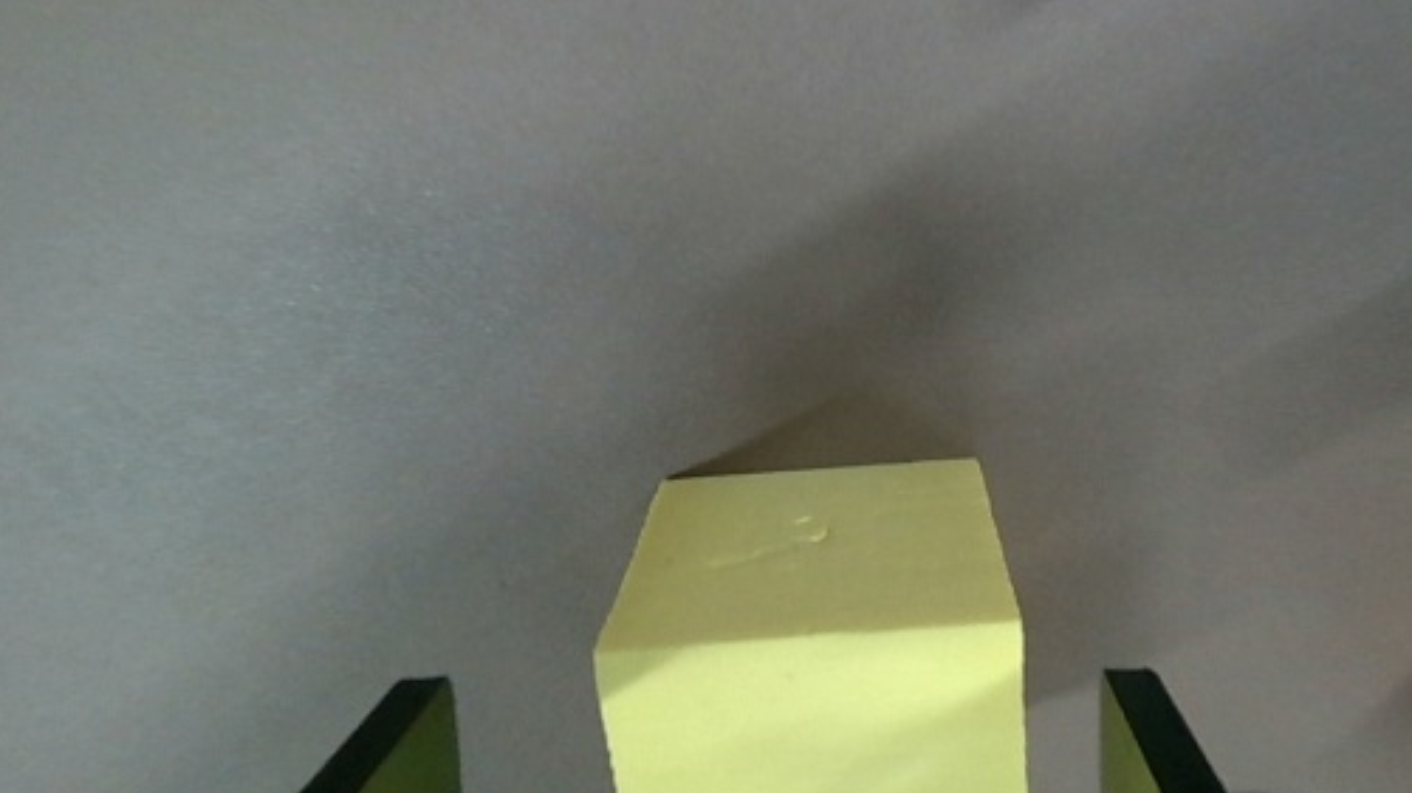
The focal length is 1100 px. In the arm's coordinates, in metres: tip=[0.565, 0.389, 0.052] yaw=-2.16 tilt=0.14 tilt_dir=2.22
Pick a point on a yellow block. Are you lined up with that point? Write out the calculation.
Yellow block: pixel (809, 644)
Where the gripper would land: (779, 692)
Offset right in the image ≈ 0.006 m
Offset up in the image ≈ 0.017 m
Image right, in the arm's axes = (cos(yaw), sin(yaw)) = (cos(-2.16), sin(-2.16)) = (-0.556, -0.831)
Image up, in the arm's axes = (-sin(yaw), cos(yaw)) = (0.831, -0.556)
Move = offset right × image right + offset up × image up = 0.006 × (-0.556, -0.831) + 0.017 × (0.831, -0.556) = (0.011, -0.014) m
Target = tip + move = (0.565, 0.389) + (0.011, -0.014) = (0.576, 0.375) m
Length of the move = √(0.011² + (-0.014)²) = 0.018 m
Lined up (within 0.02 m)? 0.018 < 0.02, so yes
